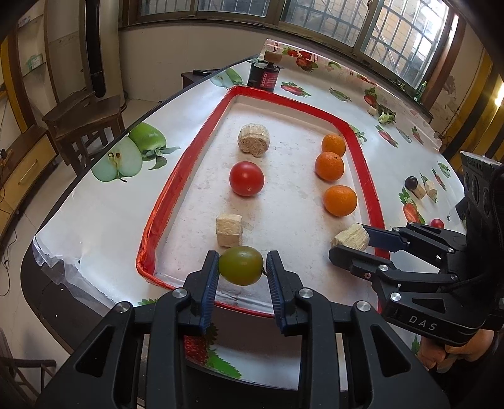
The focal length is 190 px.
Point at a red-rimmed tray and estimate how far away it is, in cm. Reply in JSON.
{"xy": [176, 176], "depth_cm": 15.1}
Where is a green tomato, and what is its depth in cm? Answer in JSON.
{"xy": [241, 265], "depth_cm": 11.0}
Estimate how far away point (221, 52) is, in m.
1.114
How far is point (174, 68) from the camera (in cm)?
128.6
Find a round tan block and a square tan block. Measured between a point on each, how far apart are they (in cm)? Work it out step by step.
Round tan block: pixel (253, 138), depth ≈ 19.5 cm
Square tan block: pixel (229, 230), depth ≈ 13.6 cm
Offset in the image plane ≈ 9.0 cm
Depth offset = 19.5 - 13.6 = 5.9 cm
Total distance = sqrt(offset in the image plane^2 + depth offset^2) = sqrt(9.0^2 + 5.9^2) = 10.8 cm
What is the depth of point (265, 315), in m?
0.107
